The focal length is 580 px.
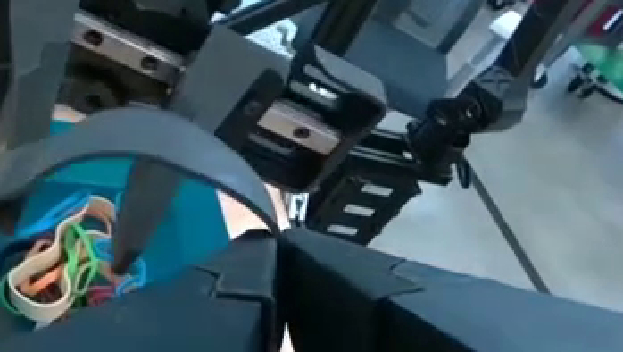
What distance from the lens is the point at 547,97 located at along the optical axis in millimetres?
4063

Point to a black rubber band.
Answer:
(125, 147)

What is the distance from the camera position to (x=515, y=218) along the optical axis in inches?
104.37

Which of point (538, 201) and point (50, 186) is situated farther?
point (538, 201)

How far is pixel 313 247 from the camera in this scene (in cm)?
9.1

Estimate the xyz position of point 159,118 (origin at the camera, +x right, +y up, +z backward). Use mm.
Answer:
(-30, 11, -111)

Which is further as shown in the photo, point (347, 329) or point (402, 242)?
point (402, 242)

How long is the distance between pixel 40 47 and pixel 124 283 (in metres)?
0.324

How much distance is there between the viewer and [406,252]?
6.901 ft

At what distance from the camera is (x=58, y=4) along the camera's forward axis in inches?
5.63

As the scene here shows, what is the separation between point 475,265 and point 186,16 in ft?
7.196

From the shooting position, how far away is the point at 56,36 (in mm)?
141

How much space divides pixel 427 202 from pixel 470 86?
169.7 centimetres

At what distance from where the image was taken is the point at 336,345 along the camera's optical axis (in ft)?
0.258

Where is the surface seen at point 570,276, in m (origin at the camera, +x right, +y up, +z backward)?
(1.023, -0.398, -2.528)

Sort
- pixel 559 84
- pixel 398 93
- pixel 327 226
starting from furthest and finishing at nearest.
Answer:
pixel 559 84 > pixel 398 93 > pixel 327 226

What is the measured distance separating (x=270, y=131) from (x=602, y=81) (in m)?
4.291

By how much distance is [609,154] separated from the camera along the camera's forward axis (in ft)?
12.441
